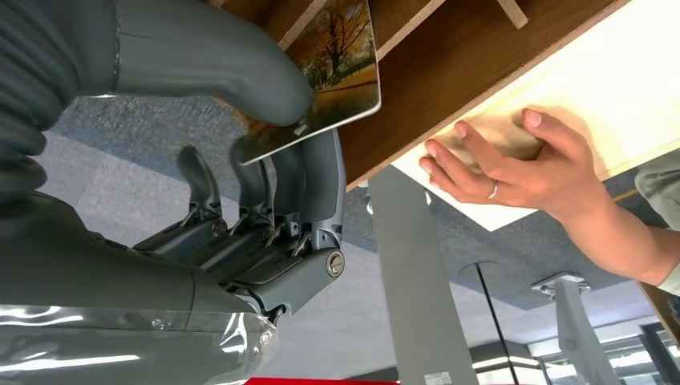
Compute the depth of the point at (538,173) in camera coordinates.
11.5 in

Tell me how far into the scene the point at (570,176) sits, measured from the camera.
11.6 in

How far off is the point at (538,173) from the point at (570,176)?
1.2 in

